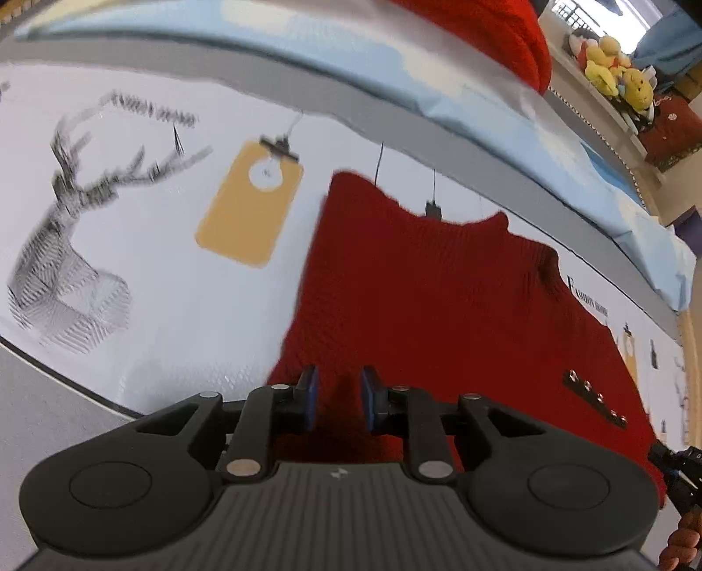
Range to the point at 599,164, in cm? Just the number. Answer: 61.2
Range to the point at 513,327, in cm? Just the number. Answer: 27.2
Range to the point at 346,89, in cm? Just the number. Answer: 35.2
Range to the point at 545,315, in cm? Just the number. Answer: 29.5
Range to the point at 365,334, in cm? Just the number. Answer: 21.0
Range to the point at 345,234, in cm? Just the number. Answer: 24.0
